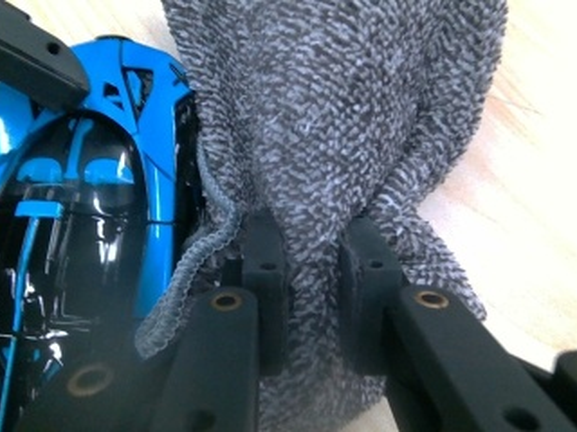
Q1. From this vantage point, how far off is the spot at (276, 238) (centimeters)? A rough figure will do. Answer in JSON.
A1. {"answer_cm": 7}

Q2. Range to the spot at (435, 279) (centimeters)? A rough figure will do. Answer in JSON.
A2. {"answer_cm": 8}

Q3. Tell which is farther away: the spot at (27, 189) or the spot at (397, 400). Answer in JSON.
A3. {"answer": "spot at (27, 189)"}

